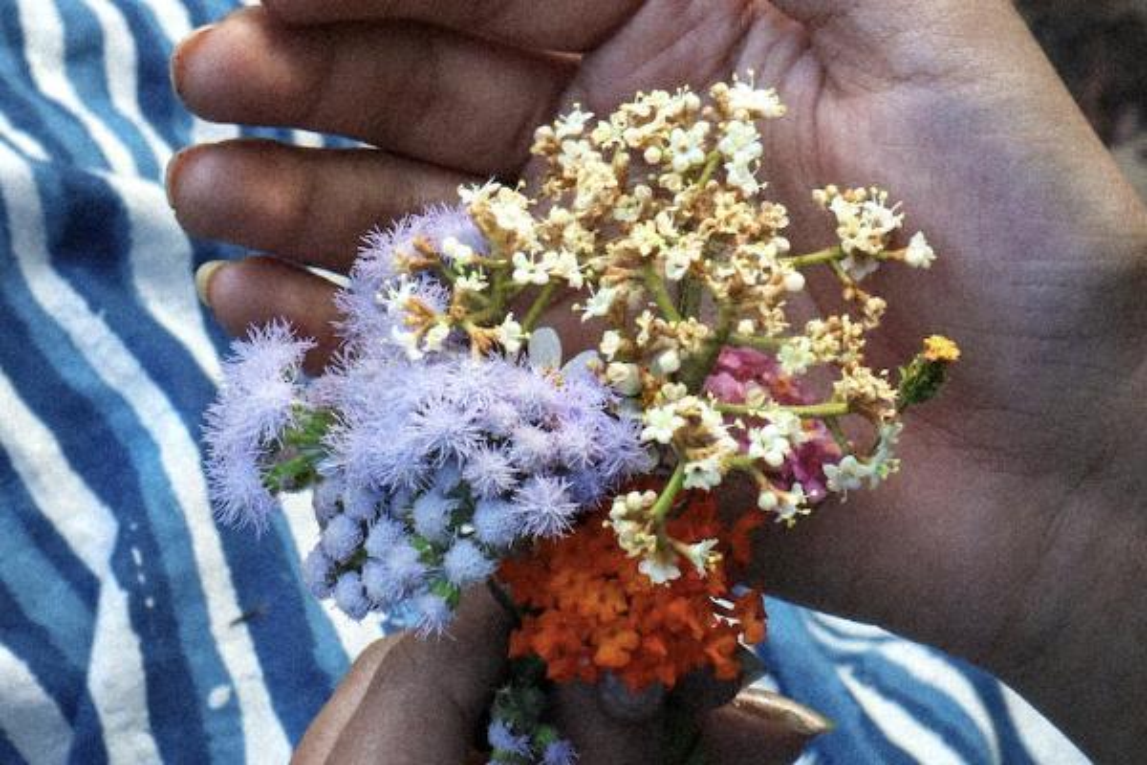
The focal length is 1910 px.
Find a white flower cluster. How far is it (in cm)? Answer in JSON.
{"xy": [870, 230], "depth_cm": 26.9}
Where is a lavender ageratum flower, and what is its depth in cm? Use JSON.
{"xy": [457, 471], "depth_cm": 25.8}
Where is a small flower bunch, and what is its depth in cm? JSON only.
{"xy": [633, 607], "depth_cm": 26.1}
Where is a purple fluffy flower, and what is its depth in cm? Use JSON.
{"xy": [251, 421], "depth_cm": 27.3}
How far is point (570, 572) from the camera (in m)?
0.265
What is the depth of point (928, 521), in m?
0.329
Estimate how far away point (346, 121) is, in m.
0.329
